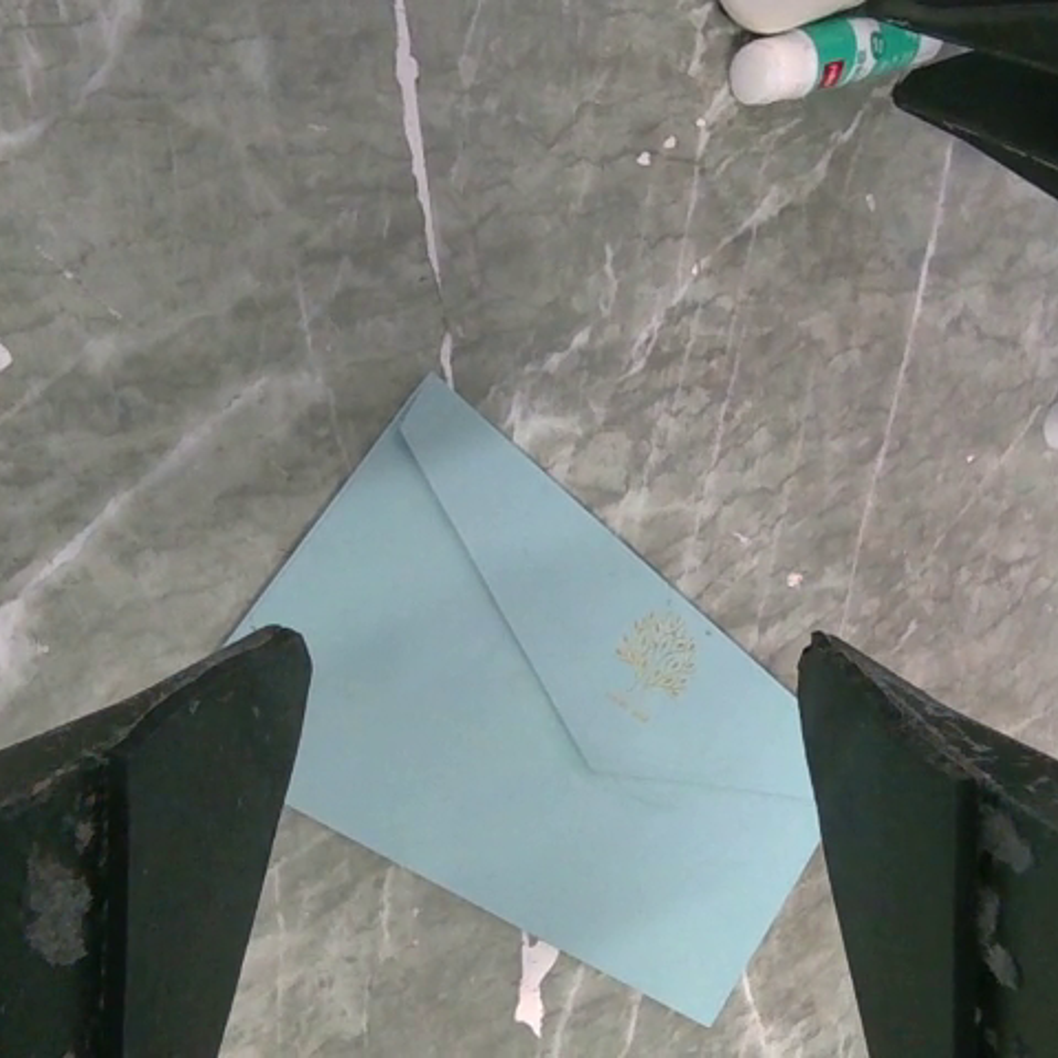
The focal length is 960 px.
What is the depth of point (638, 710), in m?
0.297
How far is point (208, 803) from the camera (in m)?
0.112
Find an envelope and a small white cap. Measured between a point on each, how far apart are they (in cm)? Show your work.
Envelope: pixel (554, 748), depth: about 28.3 cm
Small white cap: pixel (774, 65), depth: about 27.8 cm
Offset across the image: about 21.1 cm
Depth offset = 28.3 - 27.8 = 0.5 cm
Distance = sqrt(offset across the image^2 + depth offset^2) = sqrt(21.1^2 + 0.5^2) = 21.1 cm
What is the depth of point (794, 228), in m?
0.308
